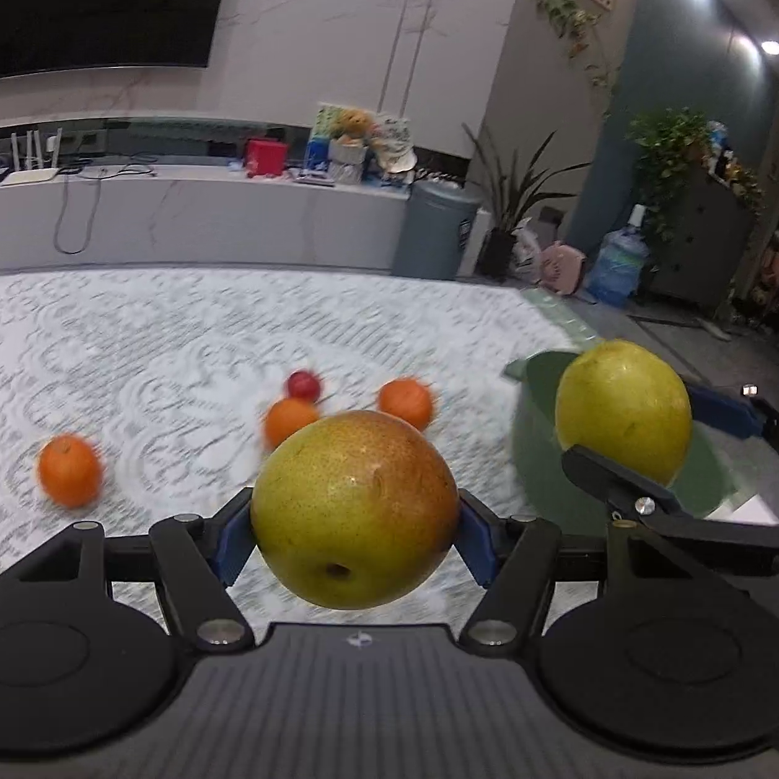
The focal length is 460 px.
Could you tell me whether the russet pear at pixel column 354, row 507 would fit into a gap 28 millimeters wide? Answer yes or no.
no
how far away is the russet pear at pixel column 354, row 507 from the tabletop at pixel column 121, row 370
(Unit: mm) Reply in plain English.
Roughly 331 millimeters.
What distance separates the russet pear at pixel column 354, row 507 from the camera in mm? Reply in plain English.
Around 108 millimeters.
From the camera's point of view, which is nearer: the tabletop at pixel column 121, row 370 or the green bowl at pixel column 535, row 450? Reply in plain English.
The green bowl, by the look of it.
